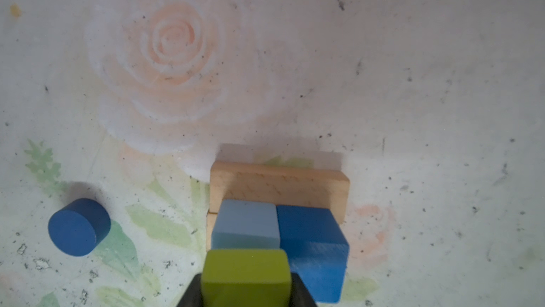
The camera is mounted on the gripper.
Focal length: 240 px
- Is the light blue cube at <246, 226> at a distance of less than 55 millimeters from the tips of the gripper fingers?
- yes
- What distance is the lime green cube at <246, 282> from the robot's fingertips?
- It measures 0.8 inches.
